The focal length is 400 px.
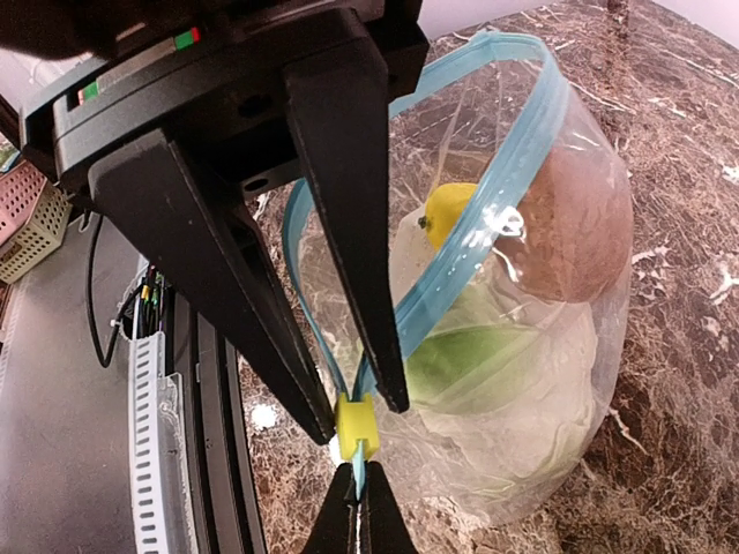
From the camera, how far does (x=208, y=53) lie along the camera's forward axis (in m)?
0.063

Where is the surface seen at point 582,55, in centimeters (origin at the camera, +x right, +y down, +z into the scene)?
(26.6, -26.4, 36.7)

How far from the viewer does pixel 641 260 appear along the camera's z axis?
0.759 feet

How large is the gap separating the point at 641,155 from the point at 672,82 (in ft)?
0.490

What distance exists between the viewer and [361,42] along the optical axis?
0.210 ft

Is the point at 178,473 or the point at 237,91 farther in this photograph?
the point at 178,473

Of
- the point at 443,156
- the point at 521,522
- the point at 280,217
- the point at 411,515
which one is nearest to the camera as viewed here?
the point at 521,522

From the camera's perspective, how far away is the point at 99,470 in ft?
0.936

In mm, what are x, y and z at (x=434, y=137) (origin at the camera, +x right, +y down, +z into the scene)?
(74, -136, 365)

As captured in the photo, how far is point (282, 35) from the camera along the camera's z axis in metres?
0.063

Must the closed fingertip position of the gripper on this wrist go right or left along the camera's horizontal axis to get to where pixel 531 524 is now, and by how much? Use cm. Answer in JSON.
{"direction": "right", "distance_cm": 9.6}

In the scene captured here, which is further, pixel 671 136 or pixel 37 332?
pixel 37 332

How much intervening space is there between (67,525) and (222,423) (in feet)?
0.744

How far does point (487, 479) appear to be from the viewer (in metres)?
0.196

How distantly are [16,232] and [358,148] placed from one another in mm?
683

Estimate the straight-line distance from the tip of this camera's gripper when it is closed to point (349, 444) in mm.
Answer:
18

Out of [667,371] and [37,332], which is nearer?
[667,371]

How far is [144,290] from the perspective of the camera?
381 mm

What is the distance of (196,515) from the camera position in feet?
0.783

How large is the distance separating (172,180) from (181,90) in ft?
0.057

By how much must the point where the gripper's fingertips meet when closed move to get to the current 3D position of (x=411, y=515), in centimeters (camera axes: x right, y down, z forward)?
(3.1, 8.7, 10.8)

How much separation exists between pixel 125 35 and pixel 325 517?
10.5 cm

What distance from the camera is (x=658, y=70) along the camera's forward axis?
317 mm

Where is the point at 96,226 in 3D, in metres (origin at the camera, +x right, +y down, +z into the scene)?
(-0.392, -0.076, 0.499)

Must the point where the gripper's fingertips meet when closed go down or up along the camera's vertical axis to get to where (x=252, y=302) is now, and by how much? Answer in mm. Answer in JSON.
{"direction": "up", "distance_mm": 47}

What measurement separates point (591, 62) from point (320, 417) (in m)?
0.478

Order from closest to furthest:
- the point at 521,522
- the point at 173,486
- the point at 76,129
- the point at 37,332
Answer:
the point at 76,129 → the point at 521,522 → the point at 173,486 → the point at 37,332
